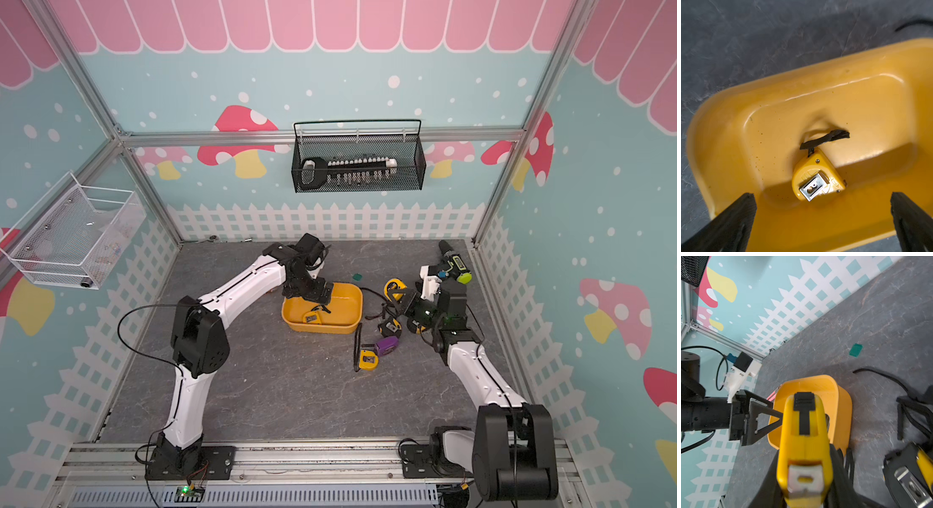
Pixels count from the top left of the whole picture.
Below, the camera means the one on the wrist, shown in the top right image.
From the camera's point of view, is the spot at (926, 80) more than 9.1 cm away? (Y/N) Y
How far back from the lens is the tape at (816, 179) in cm? about 16.3 cm
Could you work out the distance between the tape at (816, 179) and the spot at (897, 152) in cm? about 11.8 cm
what is distance between the spot at (681, 168) and the spot at (745, 164)
Measure in cm. about 8.4 cm
How far apart are the spot at (926, 80) and the spot at (728, 70) in real space, point to point in cm? about 22.4 cm
